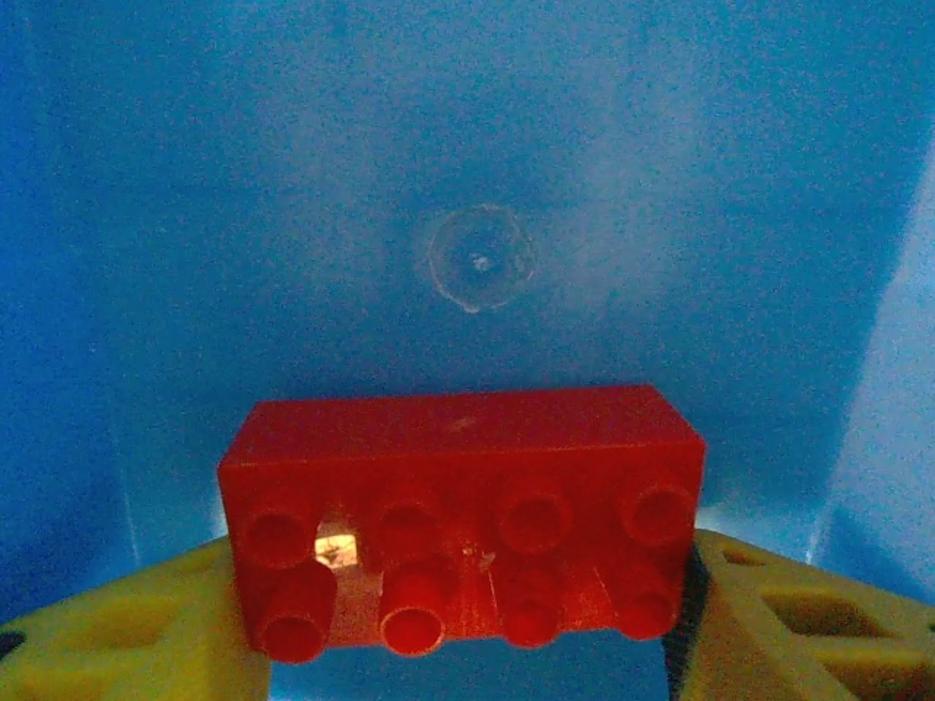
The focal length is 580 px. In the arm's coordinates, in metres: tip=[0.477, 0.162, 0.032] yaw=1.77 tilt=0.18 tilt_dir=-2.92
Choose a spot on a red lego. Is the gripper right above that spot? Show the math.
Red lego: at (406, 525)
Where the gripper would land: (469, 568)
Offset right in the image ~ -0.008 m
Offset up in the image ~ 0.018 m
Image right, in the arm's axes = (cos(yaw), sin(yaw)) = (cos(1.77), sin(1.77)) = (-0.198, 0.980)
Image up, in the arm's axes = (-sin(yaw), cos(yaw)) = (-0.980, -0.198)
Move = offset right * image right + offset up * image up = -0.008 * (-0.198, 0.980) + 0.018 * (-0.980, -0.198) = (-0.016, -0.011) m
Target = tip + move = (0.477, 0.162) + (-0.016, -0.011) = (0.461, 0.151) m
Length of the move = sqrt((-0.016)**2 + (-0.011)**2) = 0.019 m
Lined up (within 0.02 m)? 0.019 < 0.02, so yes
